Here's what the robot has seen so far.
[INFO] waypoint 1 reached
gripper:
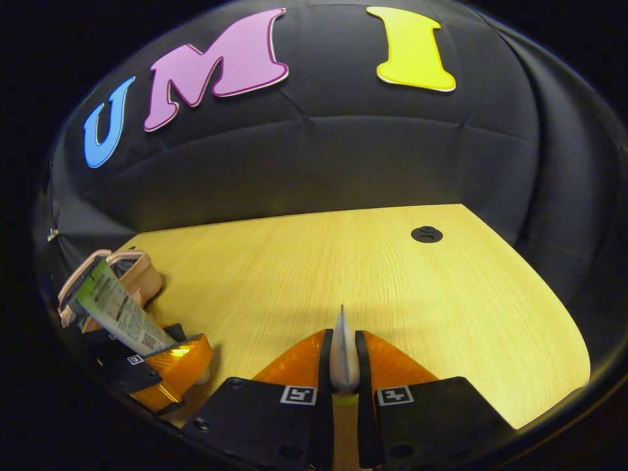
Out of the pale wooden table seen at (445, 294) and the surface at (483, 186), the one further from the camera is the surface at (483, 186).
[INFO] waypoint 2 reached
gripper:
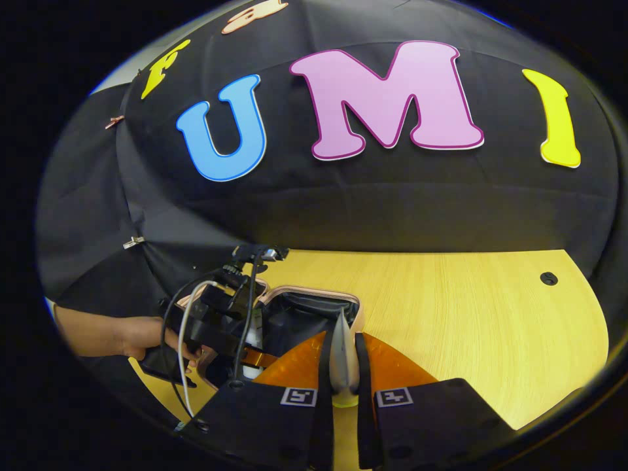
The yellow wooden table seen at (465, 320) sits 29 cm from the camera.
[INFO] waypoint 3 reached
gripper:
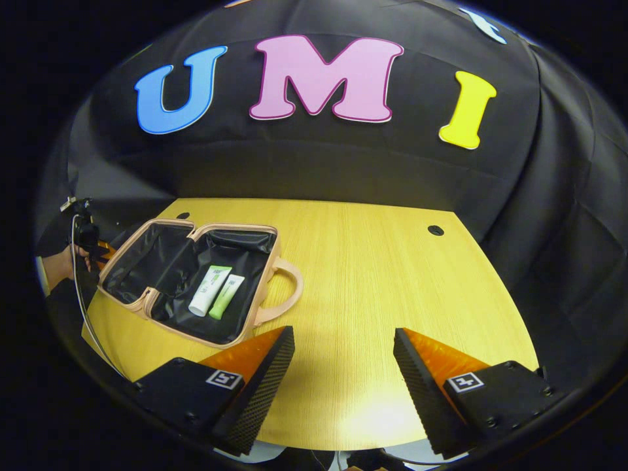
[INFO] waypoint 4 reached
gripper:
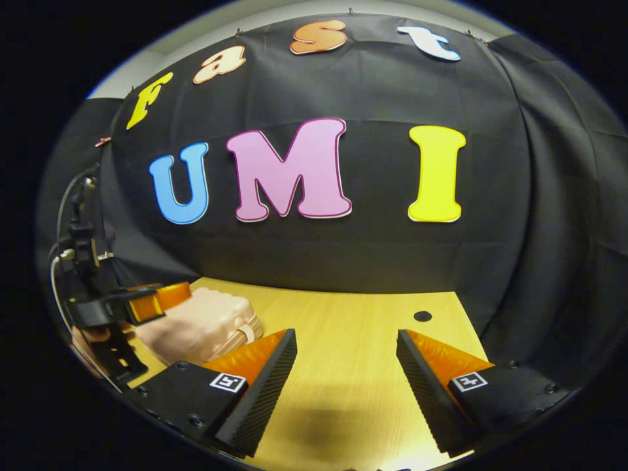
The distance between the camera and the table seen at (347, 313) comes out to 58 cm.
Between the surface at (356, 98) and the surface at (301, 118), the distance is 16 cm.
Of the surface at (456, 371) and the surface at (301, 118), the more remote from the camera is the surface at (301, 118).
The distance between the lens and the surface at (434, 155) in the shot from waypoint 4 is 45 cm.
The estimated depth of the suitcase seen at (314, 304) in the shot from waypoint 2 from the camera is 41 cm.
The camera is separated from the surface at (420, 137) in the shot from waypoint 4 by 44 cm.
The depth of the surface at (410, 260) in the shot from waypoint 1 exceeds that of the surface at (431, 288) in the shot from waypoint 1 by 6 cm.
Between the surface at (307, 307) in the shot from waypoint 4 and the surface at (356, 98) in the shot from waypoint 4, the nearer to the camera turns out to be the surface at (356, 98) in the shot from waypoint 4.
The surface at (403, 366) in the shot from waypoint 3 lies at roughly 10 cm from the camera.
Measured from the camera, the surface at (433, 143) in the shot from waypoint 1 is 32 cm away.
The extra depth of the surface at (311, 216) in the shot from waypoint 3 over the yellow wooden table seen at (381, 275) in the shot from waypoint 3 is 20 cm.
